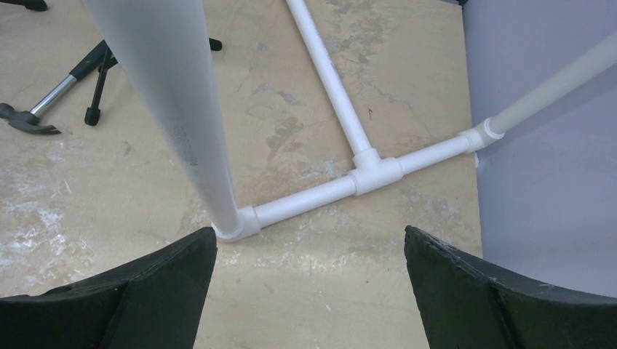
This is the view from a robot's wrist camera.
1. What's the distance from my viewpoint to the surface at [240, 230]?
13.2 in, roughly.
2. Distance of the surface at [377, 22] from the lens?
It's about 20.6 in away.
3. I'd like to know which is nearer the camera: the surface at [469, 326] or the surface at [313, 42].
The surface at [469, 326] is the nearer one.
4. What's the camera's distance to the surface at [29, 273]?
Its depth is about 12.8 in.
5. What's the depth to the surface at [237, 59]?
Maybe 17.8 in.
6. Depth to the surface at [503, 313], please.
Roughly 2.8 in from the viewpoint.
